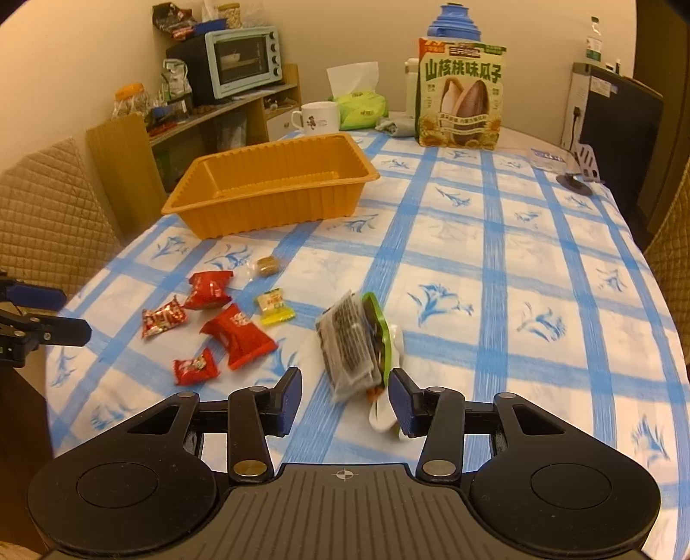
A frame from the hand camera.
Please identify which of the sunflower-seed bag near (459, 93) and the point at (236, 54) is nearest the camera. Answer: The sunflower-seed bag near (459, 93), it seems.
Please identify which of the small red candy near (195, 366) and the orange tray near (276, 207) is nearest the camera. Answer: The small red candy, it seems.
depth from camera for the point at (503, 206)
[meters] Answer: 0.438 m or so.
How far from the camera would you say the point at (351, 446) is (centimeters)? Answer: It's roughly 21.0 cm from the lens.
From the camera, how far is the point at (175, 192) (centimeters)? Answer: Roughly 38.5 cm from the viewpoint.
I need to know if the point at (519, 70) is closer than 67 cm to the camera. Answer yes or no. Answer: No
